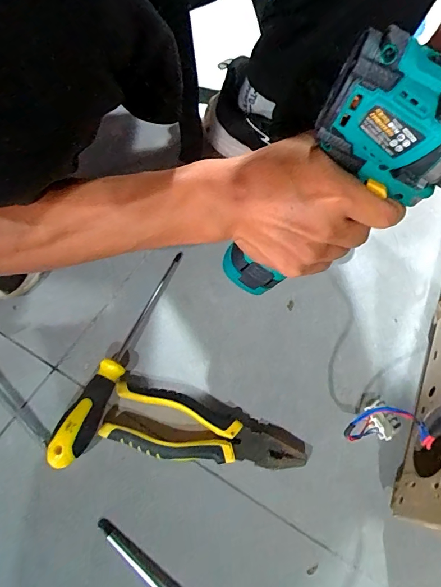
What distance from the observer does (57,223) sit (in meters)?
0.24

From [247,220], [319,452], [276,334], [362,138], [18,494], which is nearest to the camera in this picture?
[362,138]

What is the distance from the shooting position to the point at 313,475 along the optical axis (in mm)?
375

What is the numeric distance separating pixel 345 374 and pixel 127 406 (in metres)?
0.23

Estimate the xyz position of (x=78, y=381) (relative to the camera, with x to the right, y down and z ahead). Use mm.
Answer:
(-143, 88, 395)

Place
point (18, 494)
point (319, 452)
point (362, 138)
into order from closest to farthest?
point (362, 138) → point (18, 494) → point (319, 452)

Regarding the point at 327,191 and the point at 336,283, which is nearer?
the point at 327,191

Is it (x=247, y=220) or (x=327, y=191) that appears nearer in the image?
(x=327, y=191)

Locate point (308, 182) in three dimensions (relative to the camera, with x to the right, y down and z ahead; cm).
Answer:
(5.4, -6.7, 23.8)

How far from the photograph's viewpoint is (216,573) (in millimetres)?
343

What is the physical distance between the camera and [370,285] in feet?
1.55

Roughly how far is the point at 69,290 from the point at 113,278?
0.161ft

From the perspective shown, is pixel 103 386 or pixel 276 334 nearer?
pixel 103 386

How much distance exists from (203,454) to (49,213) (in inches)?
10.04

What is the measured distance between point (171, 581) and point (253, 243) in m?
0.30

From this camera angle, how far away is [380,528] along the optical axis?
0.36m

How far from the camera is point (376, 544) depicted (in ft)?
1.16

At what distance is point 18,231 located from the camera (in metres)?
0.24

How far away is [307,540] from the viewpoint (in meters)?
0.36

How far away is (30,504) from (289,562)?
0.23 meters

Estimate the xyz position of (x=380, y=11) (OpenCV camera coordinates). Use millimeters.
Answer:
(141, -249, 345)

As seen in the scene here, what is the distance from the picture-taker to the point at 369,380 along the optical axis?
16.53 inches

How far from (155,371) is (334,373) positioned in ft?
0.62
